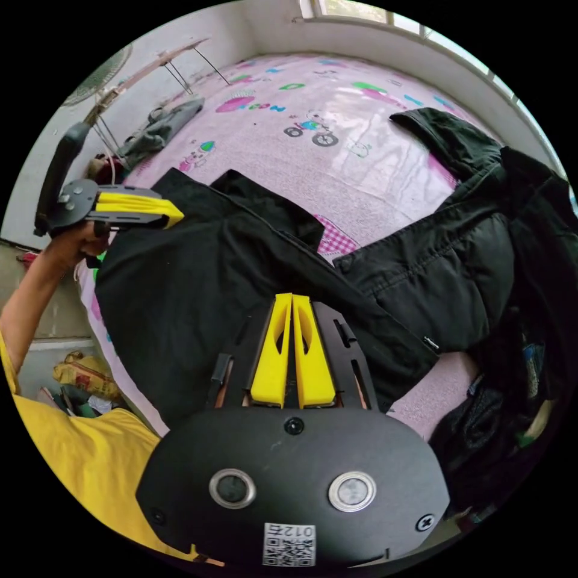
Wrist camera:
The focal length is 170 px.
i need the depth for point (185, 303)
About 200 mm.
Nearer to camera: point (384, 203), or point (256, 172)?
Point (384, 203).
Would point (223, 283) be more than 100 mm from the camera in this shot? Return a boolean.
True
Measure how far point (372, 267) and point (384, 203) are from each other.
About 114 mm.
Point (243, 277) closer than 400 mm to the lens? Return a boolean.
True
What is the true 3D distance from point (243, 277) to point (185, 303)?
About 90 mm.
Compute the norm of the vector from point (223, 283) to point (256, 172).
About 202 mm.
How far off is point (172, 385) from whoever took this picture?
About 187 mm.
